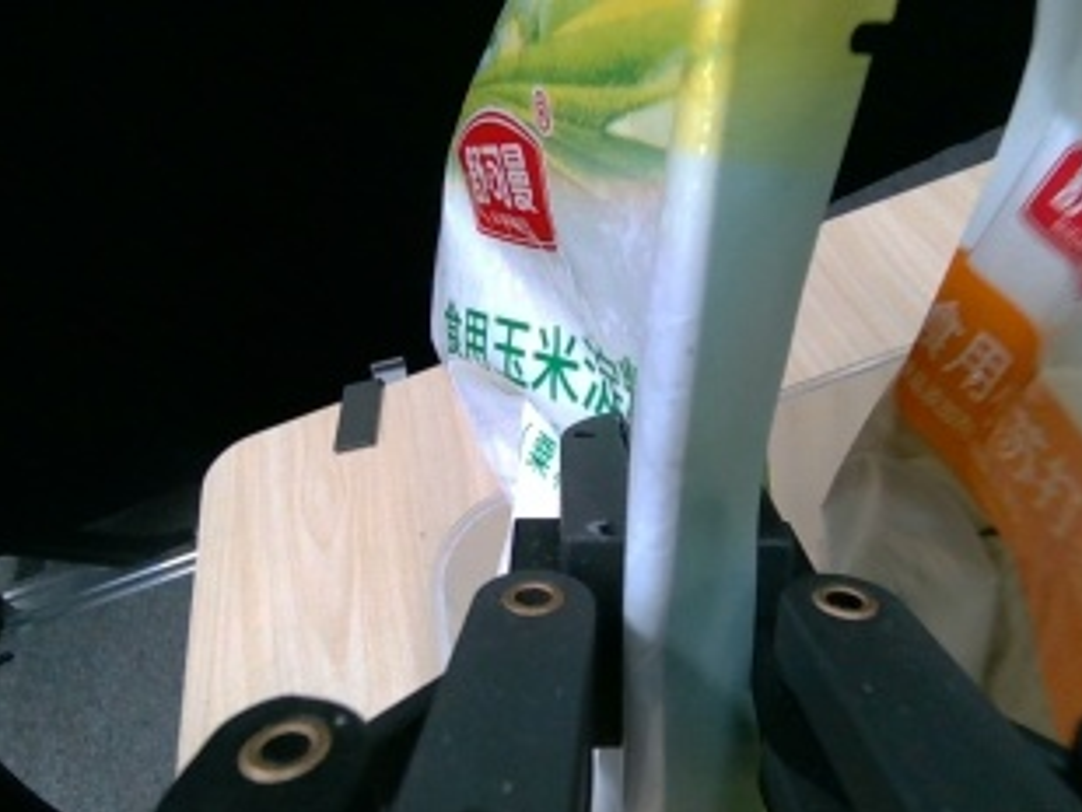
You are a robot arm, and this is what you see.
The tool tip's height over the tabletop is 0.169 metres.
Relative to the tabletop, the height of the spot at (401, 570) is 0.000 metres.
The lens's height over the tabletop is 0.260 metres.
